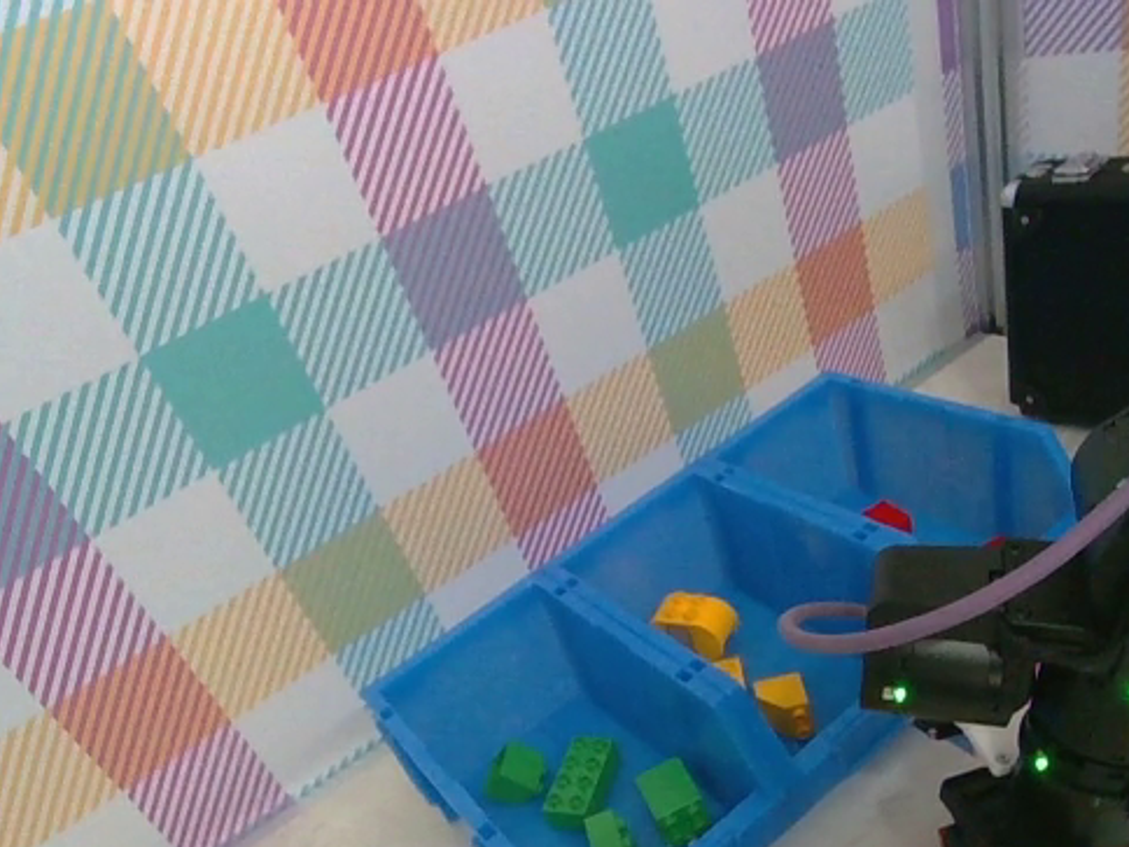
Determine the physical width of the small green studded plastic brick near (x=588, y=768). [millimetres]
38 millimetres
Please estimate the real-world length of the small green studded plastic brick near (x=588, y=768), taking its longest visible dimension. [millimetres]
67 millimetres
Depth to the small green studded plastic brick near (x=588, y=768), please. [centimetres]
61.9 centimetres
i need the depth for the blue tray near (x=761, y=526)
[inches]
26.3 inches
